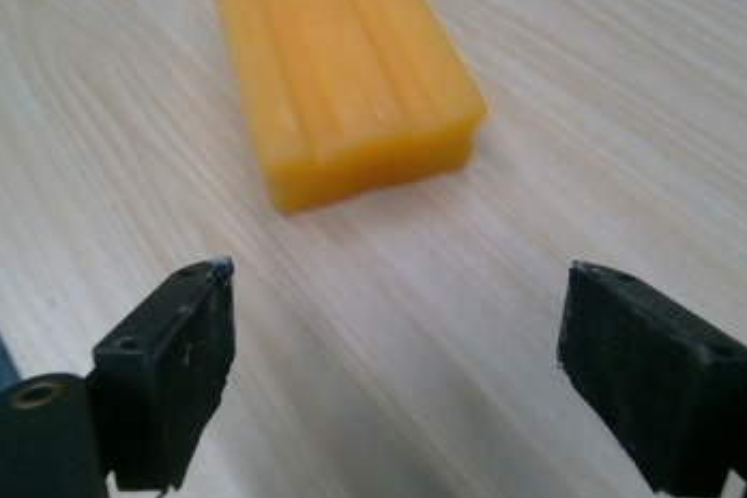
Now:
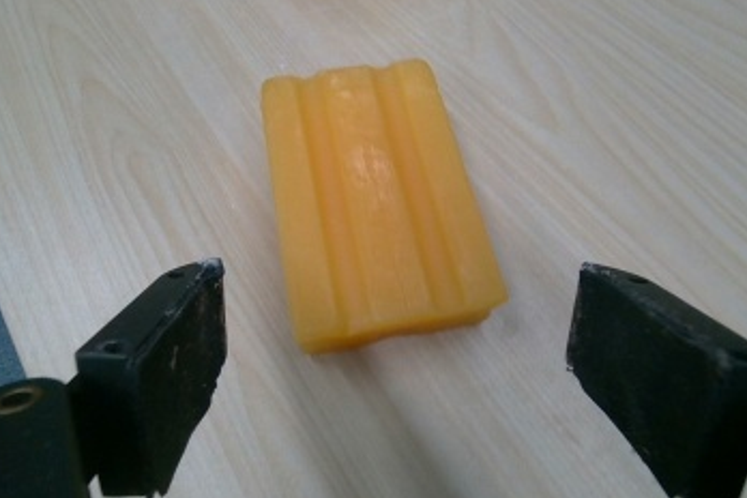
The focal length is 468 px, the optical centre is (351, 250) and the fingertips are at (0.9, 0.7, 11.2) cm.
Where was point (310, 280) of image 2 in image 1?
[269, 111]
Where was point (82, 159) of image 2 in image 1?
[25, 70]
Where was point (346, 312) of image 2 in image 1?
[312, 136]
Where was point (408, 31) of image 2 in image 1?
out of view
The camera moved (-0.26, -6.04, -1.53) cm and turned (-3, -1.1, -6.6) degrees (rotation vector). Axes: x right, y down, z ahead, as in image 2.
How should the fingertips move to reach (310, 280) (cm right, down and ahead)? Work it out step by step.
Same point in image 1: (269, 111)
Lens distortion: small
With the camera's turn undone = (269, 111) rotated by (3, 1.1, 6.6) degrees = (295, 76)
Disparity in y = 76 − 280 = -204 px
Pixels from centre = 76 − 250 = -174 px
Depth = (focal length × move down − pixels from centre × move ahead) / disparity = (468 × (-6.04) − (-174) × (-1.53)) / (-204) = (-2826.72 − 266.22) / (-204) = -3092.94 / (-204) = 15.2 cm
Right of the camera = (x − centre x) × depth / focal length = (310 − 351) × 15.2 / 468 = -1.3 cm
Down from the camera = (y − centre y) × depth / focal length = (280 − 250) × 15.2 / 468 = 1.0 cm
Offset = (right, down, depth) − fingertips = (-1.3, 1.0, 15.2) − (0.9, 0.7, 11.2) = (-2.2, 0.3, 4.0) cm
Between the fingers? no
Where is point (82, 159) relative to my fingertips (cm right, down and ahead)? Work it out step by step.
Same point in image 1: (25, 70)
Lens distortion: small
With the camera's turn undone = (25, 70) rotated by (3, 1.1, 6.6) degrees = (55, 7)
Disparity in y = 7 − 159 = -152 px
Pixels from centre = 7 − 250 = -243 px
Depth = (focal length × move down − pixels from centre × move ahead) / disparity = (468 × (-6.04) − (-243) × (-1.53)) / (-152) = (-2826.72 − 371.79) / (-152) = -3198.51 / (-152) = 21.0 cm
Right of the camera = (x − centre x) × depth / focal length = (82 − 351) × 21.0 / 468 = -12.1 cm
Down from the camera = (y − centre y) × depth / focal length = (159 − 250) × 21.0 / 468 = -4.1 cm
Offset = (right, down, depth) − fingertips = (-12.1, -4.1, 21.0) − (0.9, 0.7, 11.2) = (-13.0, -4.8, 9.8) cm
Between the fingers? no
